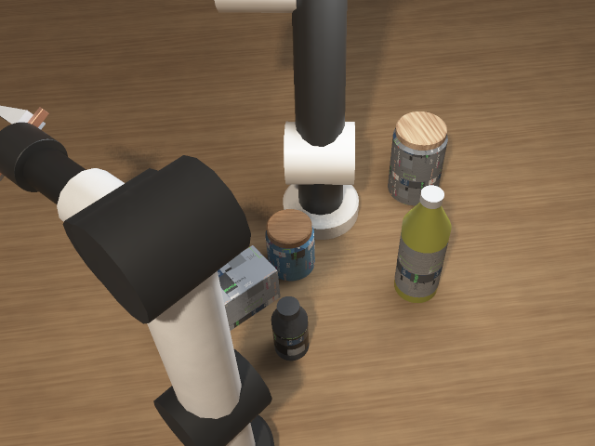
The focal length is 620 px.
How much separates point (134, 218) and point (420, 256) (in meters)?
0.514

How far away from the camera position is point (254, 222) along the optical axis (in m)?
1.038

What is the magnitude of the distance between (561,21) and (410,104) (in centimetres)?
48.6

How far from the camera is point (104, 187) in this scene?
582 mm

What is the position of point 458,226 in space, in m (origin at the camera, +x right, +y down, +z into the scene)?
(0.268, 0.005, 1.015)

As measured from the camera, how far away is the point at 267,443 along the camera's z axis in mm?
757

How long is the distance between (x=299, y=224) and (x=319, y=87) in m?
0.198

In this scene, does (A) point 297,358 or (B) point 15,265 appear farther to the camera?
(B) point 15,265

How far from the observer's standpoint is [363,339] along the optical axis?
884 millimetres

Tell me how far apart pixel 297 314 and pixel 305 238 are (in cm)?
13.1

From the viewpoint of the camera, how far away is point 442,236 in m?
0.813

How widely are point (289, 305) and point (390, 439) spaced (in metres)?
0.216

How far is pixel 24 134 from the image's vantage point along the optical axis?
63.8 cm

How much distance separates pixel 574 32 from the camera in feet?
4.515

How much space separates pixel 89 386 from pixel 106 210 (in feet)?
1.719

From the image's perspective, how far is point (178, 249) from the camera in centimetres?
40.8

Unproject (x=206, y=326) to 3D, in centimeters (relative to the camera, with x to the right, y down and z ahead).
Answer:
(-7.1, 8.2, 49.2)

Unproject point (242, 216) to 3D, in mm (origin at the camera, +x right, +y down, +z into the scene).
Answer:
(-38, -4, 432)

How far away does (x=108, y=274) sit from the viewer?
42.6cm
